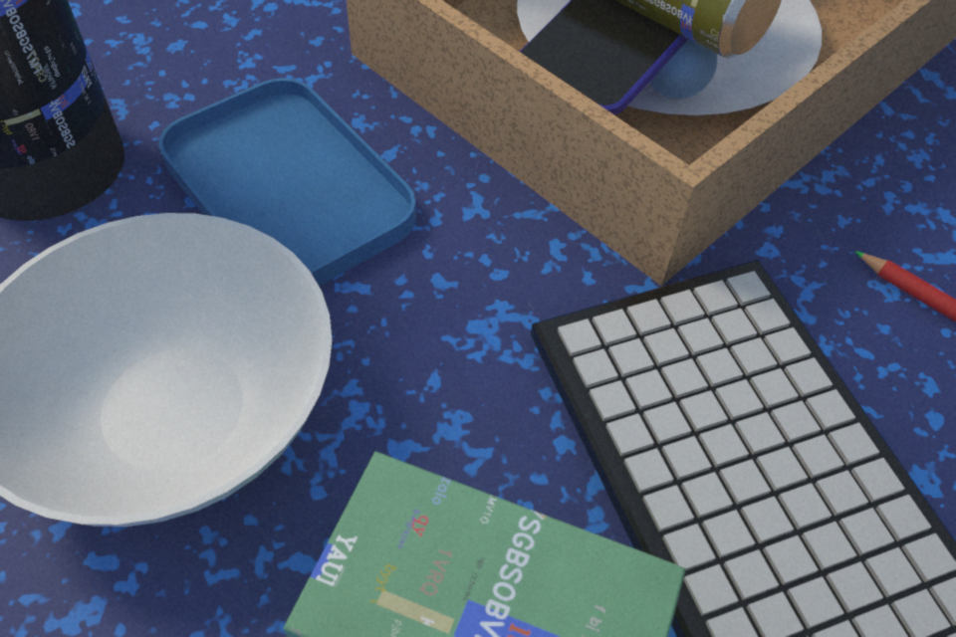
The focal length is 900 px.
Tell me how far into the scene the surface at (814, 588) sits, measured from the camera. Report lengths in centimeters. Answer: 36.9
Which one is more distant from the lens: the bowl at (154, 367) or the tray at (291, 175)? Answer: tray
How distant is the tray at (291, 175) from the surface at (726, 50)? Report lengths in centimeters. Answer: 25.1
Please tell me the depth of the surface at (95, 47) as seen from the camera. Report lengths in centimeters. Answer: 58.2
Estimate how far the surface at (95, 47) lies from the bowl at (154, 367) in the physical scene. Report lengths in centimeters. Answer: 26.3
